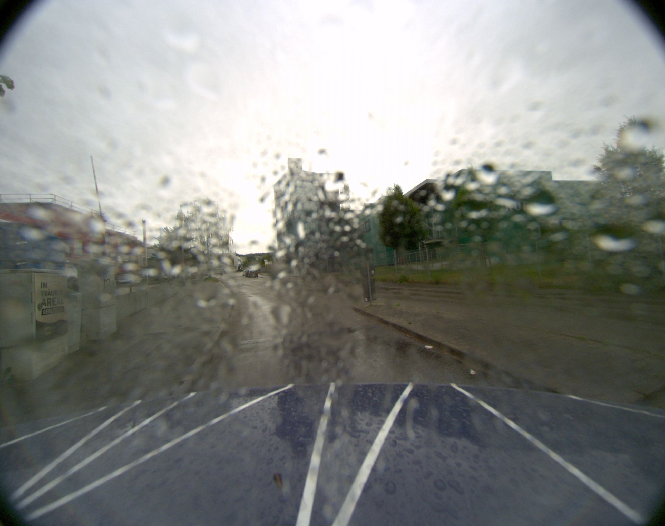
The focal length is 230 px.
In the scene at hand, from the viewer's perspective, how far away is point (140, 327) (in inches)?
245

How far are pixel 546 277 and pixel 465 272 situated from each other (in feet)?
13.9

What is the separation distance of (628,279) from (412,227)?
1116 centimetres

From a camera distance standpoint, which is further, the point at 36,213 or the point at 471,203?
the point at 36,213

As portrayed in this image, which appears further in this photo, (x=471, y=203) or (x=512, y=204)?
(x=512, y=204)

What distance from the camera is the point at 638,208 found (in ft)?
33.7

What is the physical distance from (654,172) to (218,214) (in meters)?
44.3

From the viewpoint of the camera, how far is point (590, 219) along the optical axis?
19796mm

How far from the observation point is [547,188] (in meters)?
18.7

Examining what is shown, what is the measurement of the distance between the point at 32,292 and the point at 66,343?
116 cm

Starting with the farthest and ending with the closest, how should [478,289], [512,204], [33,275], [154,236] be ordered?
[154,236] → [512,204] → [478,289] → [33,275]

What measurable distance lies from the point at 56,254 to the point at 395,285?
1407 cm

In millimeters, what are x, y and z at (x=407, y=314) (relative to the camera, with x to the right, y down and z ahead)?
(2120, 1395, 6695)

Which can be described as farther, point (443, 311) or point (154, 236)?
point (154, 236)

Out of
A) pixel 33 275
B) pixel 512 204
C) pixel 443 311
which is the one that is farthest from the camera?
pixel 512 204

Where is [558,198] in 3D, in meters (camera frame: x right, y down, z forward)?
(18.10, -5.38, 18.83)

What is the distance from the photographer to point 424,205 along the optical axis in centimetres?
2723

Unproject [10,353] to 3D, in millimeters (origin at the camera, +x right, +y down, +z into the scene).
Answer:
(-4005, 1090, 2891)

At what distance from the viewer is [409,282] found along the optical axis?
15266 millimetres

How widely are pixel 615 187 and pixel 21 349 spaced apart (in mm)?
19670

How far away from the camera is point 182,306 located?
10021mm

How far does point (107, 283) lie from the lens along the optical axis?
5103 millimetres

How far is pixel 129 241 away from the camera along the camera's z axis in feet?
147
